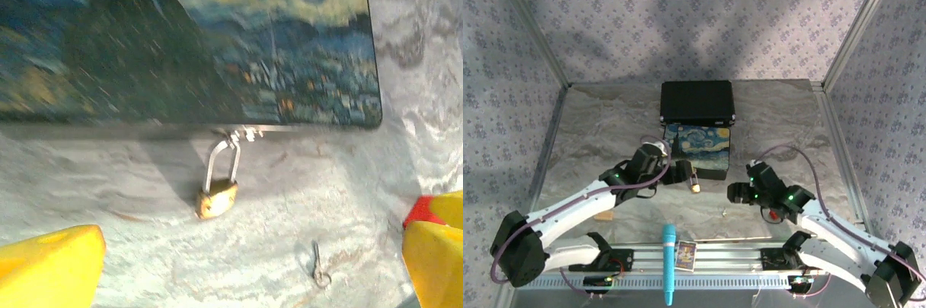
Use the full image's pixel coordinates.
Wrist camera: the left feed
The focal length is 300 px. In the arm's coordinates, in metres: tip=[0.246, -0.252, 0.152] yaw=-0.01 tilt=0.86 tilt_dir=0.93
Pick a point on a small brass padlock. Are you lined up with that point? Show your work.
Small brass padlock: pixel (216, 198)
Where the gripper would land, going straight down: (138, 213)
Gap right in the picture ≈ 0.047 m
Gap up in the picture ≈ 0.009 m
Picture right, in the arm's axes = (cos(yaw), sin(yaw)) = (cos(-0.01), sin(-0.01)) = (1.000, -0.010)
Picture up, in the arm's axes = (-sin(yaw), cos(yaw)) = (0.010, 1.000)
Move = gap right · picture right + gap up · picture up = 0.047 · (1.000, -0.010) + 0.009 · (0.010, 1.000) = (0.047, 0.009) m
New position = tip + move = (0.246, -0.252) + (0.047, 0.009) = (0.293, -0.243) m
Length of the move = √(0.047² + 0.009²) = 0.048 m
Lined up (within 0.02 m)? 0.048 ≥ 0.02, so no
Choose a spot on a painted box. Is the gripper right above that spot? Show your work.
Painted box: pixel (229, 29)
Where the gripper would land, going straight down: (138, 213)
Gap right in the picture ≈ 0.017 m
Gap up in the picture ≈ 0.100 m
Picture right, in the arm's axes = (cos(yaw), sin(yaw)) = (cos(-0.01), sin(-0.01)) = (1.000, -0.010)
Picture up, in the arm's axes = (-sin(yaw), cos(yaw)) = (0.010, 1.000)
Move = gap right · picture right + gap up · picture up = 0.017 · (1.000, -0.010) + 0.100 · (0.010, 1.000) = (0.018, 0.100) m
New position = tip + move = (0.246, -0.252) + (0.018, 0.100) = (0.264, -0.152) m
Length of the move = √(0.018² + 0.100²) = 0.102 m
Lined up (within 0.02 m)? 0.102 ≥ 0.02, so no
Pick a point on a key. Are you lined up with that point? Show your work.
Key: pixel (320, 269)
Where the gripper would land, going straight down: (138, 213)
Gap right in the picture ≈ 0.175 m
Gap up in the picture ≈ -0.058 m
Picture right, in the arm's axes = (cos(yaw), sin(yaw)) = (cos(-0.01), sin(-0.01)) = (1.000, -0.010)
Picture up, in the arm's axes = (-sin(yaw), cos(yaw)) = (0.010, 1.000)
Move = gap right · picture right + gap up · picture up = 0.175 · (1.000, -0.010) + (-0.058) · (0.010, 1.000) = (0.174, -0.060) m
New position = tip + move = (0.246, -0.252) + (0.174, -0.060) = (0.420, -0.312) m
Length of the move = √(0.174² + (-0.060)²) = 0.184 m
Lined up (within 0.02 m)? 0.184 ≥ 0.02, so no
